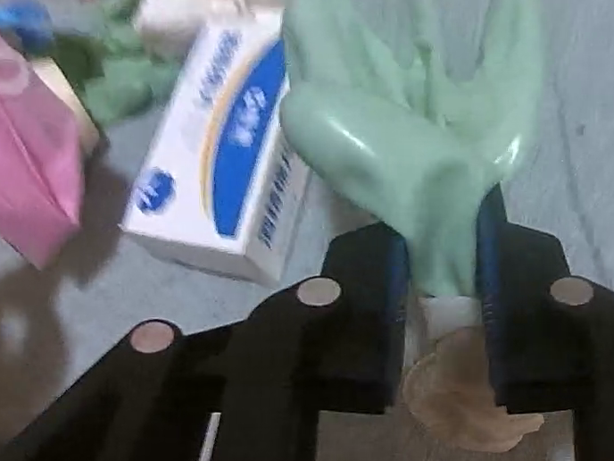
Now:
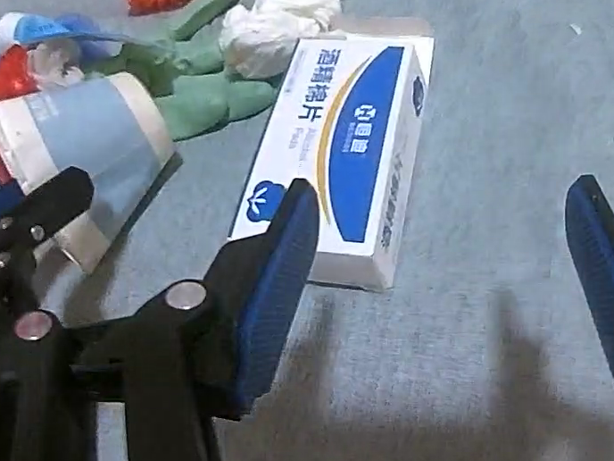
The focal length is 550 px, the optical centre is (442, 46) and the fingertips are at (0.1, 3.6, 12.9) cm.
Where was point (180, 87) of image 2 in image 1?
[109, 69]
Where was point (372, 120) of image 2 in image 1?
[260, 107]
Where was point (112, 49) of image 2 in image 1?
[46, 35]
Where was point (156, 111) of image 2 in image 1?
[75, 97]
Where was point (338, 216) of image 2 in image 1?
[217, 210]
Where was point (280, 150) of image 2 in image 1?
[174, 139]
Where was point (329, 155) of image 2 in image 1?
[216, 145]
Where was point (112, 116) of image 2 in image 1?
[33, 104]
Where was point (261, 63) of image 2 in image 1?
[172, 46]
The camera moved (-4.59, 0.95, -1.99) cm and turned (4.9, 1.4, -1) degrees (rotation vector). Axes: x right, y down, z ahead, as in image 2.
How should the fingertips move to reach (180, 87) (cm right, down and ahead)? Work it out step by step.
Same point in image 1: (109, 69)
Lens distortion: too large to triangulate
Estimated depth ≈ 27.2 cm
Right of the camera ≈ -14.1 cm
Down from the camera ≈ 2.2 cm
From the fingertips = (right, down, depth) - fingertips = (-14.1, 2.2, 27.2) - (0.1, 3.6, 12.9) = (-14.2, -1.4, 14.3) cm
Between the fingers? no
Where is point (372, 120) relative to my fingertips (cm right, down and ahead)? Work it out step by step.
Same point in image 1: (260, 107)
Lens distortion: small
Without the rotation = (260, 107) rotated by (-4.9, -1.4, 1) degrees = (241, 153)
Disparity in x = 241 - 372 = -131 px
Pixels from centre = 241 - 442 = -201 px
Depth = (focal length × move right - pixels from centre × move ahead) / disparity = (550 × (-4.59) - (-201) × (-1.99)) / (-131) = (-2524.5 - 399.99) / (-131) = -2924.49 / (-131) = 22.3 cm
Right of the camera = (x - centre x) × depth / focal length = (372 - 442) × 22.3 / 550 = -2.8 cm
Down from the camera = (y - centre y) × depth / focal length = (120 - 46) × 22.3 / 550 = 3.0 cm
From the fingertips = (right, down, depth) - fingertips = (-2.8, 3.0, 22.3) - (0.1, 3.6, 12.9) = (-2.9, -0.6, 9.4) cm
Between the fingers? no
